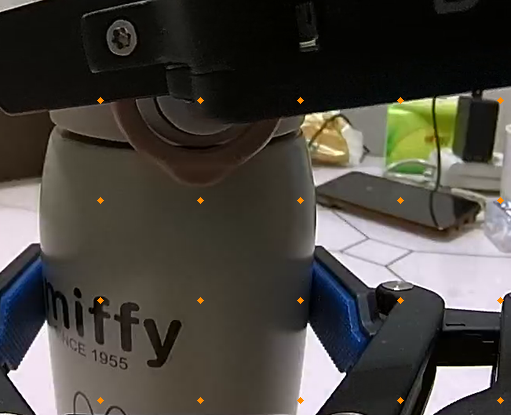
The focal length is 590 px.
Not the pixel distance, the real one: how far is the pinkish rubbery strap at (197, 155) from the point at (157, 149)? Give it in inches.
approx 0.3 in
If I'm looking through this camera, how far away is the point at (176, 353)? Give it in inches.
That's 4.5 in.
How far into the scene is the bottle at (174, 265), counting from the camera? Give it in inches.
Roughly 4.3 in from the viewpoint.
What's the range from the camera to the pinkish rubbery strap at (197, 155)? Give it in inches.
About 4.0 in.
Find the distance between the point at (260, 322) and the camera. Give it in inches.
4.7 in from the camera.
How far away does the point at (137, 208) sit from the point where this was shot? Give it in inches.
4.2 in, roughly.
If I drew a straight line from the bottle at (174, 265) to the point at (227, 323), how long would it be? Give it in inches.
Roughly 0.6 in.
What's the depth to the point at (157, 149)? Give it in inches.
The camera is 3.9 in from the point at (157, 149).
